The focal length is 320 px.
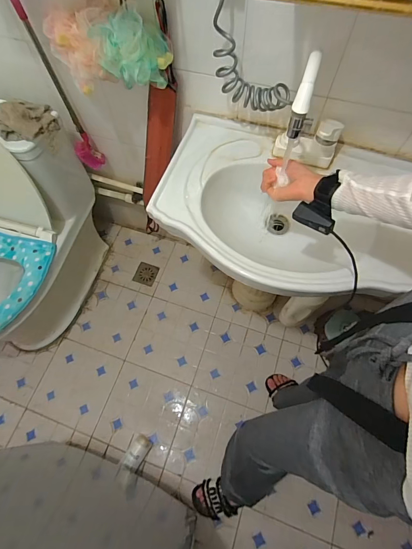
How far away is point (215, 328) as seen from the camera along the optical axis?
1.402m

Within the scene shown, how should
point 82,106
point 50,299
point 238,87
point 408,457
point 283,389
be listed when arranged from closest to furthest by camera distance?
1. point 408,457
2. point 238,87
3. point 82,106
4. point 283,389
5. point 50,299

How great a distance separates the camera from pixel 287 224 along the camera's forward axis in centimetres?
86.8

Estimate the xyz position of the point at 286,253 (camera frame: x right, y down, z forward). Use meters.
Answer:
(0.194, -0.053, 0.774)

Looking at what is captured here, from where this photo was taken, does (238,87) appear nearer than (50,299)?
Yes

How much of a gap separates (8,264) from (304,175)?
3.878ft

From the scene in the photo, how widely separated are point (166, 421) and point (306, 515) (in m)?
0.570

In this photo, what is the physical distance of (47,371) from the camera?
1.355 m

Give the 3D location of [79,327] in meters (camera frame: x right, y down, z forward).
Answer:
(-0.575, 0.237, 1.422)

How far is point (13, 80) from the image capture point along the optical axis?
1041 millimetres

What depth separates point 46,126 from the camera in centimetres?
87.3

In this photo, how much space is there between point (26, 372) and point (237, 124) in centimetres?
129.4

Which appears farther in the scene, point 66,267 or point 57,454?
point 66,267

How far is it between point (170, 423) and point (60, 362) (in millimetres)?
540

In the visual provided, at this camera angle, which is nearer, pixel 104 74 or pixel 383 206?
pixel 383 206

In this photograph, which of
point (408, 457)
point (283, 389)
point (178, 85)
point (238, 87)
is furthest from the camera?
point (283, 389)

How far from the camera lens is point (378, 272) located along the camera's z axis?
655 mm

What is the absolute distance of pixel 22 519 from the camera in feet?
3.106

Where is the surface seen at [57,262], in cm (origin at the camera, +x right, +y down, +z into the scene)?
(-53.5, -4.4, 111.4)

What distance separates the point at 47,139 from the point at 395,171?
94.7 centimetres

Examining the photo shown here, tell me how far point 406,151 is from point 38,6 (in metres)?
0.913

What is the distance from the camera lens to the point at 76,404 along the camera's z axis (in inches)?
51.07

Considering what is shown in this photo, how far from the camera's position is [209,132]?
826mm
